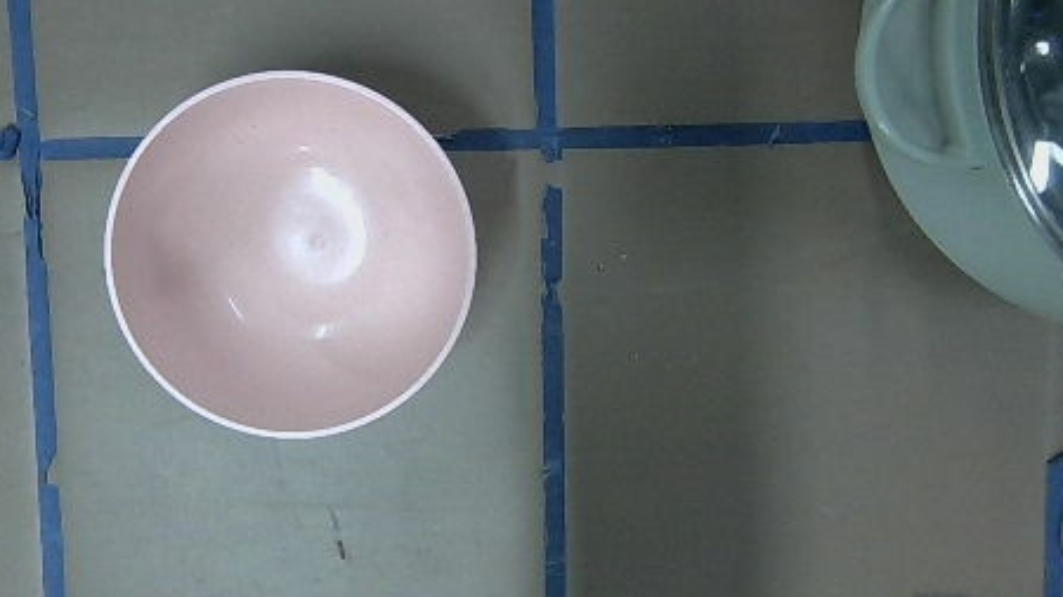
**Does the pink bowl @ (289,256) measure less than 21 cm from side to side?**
Yes

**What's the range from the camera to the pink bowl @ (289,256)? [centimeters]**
50.2 cm

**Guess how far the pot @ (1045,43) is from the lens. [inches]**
18.3 in

